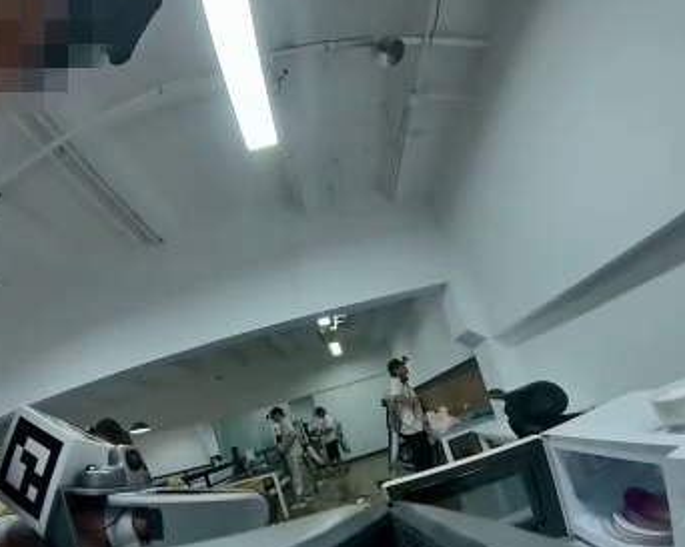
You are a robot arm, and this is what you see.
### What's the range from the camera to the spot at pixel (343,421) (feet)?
approx. 15.0 ft

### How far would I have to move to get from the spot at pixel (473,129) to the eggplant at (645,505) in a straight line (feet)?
approx. 8.1 ft

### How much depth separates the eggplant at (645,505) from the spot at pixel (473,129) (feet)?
approx. 6.3 ft

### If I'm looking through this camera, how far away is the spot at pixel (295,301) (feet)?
approx. 9.3 ft

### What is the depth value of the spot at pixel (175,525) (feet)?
approx. 0.4 ft

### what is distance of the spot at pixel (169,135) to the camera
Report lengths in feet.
approx. 7.4 ft

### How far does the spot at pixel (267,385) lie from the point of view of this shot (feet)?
approx. 16.0 ft

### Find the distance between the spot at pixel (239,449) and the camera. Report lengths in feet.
approx. 14.6 ft

